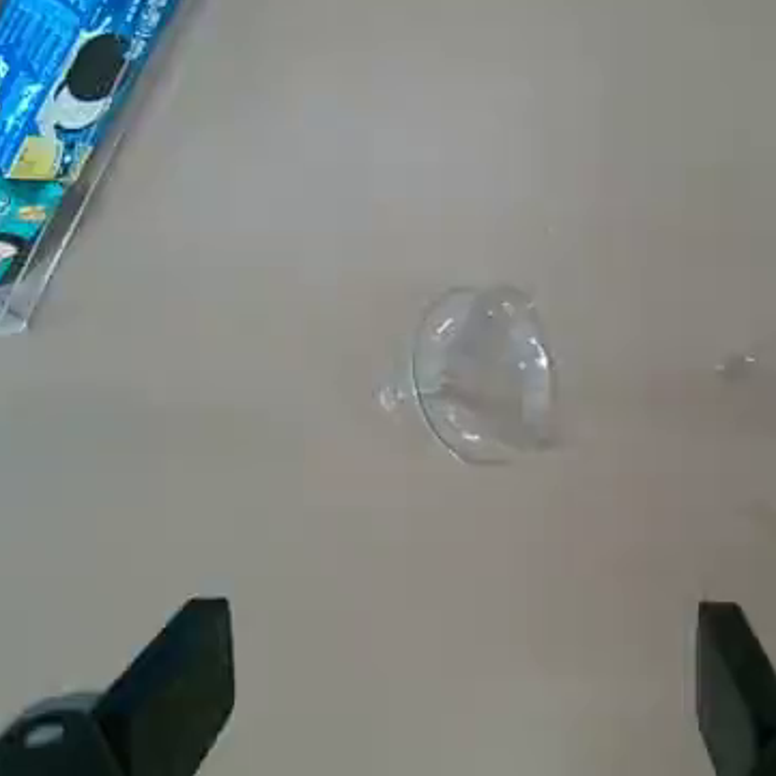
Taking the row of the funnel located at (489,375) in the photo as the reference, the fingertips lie below it.
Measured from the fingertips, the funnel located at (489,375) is 0.41 metres away.
